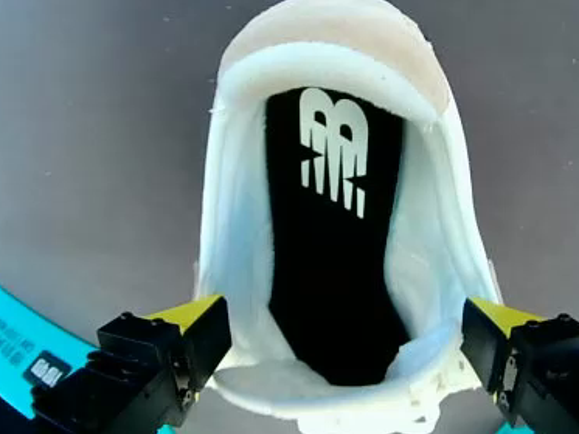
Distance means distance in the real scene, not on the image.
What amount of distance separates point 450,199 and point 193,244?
6.94 inches

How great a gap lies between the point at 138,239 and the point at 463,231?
221mm

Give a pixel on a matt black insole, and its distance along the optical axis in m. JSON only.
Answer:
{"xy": [326, 281], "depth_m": 0.159}

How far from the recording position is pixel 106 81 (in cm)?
19.0

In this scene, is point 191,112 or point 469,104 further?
point 191,112

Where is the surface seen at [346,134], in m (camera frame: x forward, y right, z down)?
(0.134, 0.024, -0.035)

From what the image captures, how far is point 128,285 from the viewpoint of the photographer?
0.261m

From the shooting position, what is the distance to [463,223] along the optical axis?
101 mm

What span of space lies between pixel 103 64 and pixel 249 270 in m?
0.174

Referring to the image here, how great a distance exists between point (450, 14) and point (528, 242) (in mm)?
155

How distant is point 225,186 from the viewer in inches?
4.67

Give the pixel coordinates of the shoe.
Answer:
[336,62]

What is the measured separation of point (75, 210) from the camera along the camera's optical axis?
0.242 meters

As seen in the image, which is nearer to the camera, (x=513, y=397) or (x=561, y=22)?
(x=513, y=397)

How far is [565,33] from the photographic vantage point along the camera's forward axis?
0.118 meters

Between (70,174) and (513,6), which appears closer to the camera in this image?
(513,6)

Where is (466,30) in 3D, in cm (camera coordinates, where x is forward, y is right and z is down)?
(13.6, 9.2, -9.9)

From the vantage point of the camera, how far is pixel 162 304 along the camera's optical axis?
0.849 feet

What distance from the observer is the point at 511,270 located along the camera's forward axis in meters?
0.187
